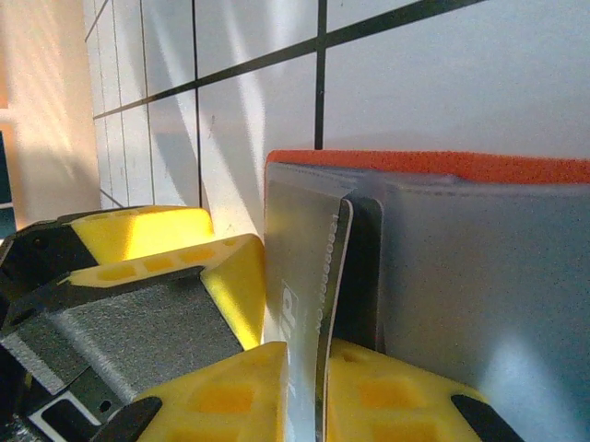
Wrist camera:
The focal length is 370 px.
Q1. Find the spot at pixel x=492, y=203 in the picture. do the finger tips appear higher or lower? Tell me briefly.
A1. In the picture, the finger tips appear lower than the spot at pixel x=492, y=203.

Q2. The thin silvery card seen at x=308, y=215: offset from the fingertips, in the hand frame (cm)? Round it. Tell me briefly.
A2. Looks like 0 centimetres right, 3 centimetres up and 2 centimetres forward.

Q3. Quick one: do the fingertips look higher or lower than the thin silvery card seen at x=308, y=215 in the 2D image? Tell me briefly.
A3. In the 2D image, the fingertips appear lower than the thin silvery card seen at x=308, y=215.

